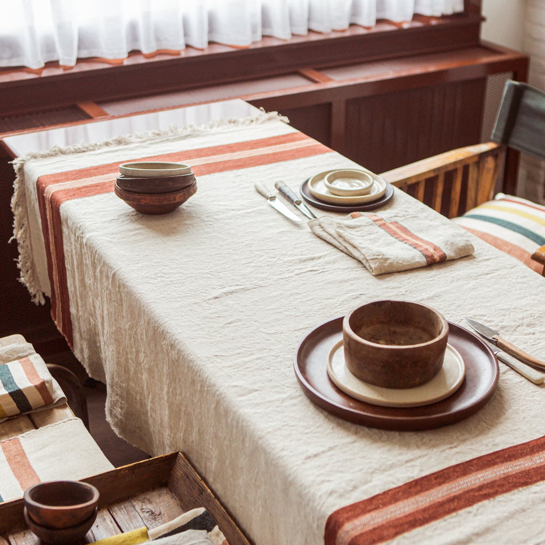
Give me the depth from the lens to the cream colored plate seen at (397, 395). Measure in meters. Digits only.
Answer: 1.5
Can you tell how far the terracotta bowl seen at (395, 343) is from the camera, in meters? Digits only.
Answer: 1.6
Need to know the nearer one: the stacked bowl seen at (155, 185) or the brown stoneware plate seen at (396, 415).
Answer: brown stoneware plate
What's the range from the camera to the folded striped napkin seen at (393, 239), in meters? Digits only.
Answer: 1.9
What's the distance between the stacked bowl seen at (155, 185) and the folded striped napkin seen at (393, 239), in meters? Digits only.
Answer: 0.5
